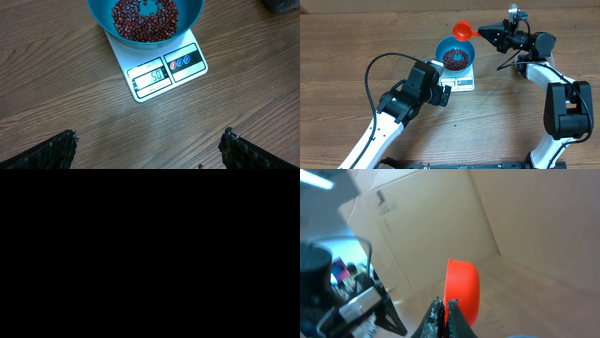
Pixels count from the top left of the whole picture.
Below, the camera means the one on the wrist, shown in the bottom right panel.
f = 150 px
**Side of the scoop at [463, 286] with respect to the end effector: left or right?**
right

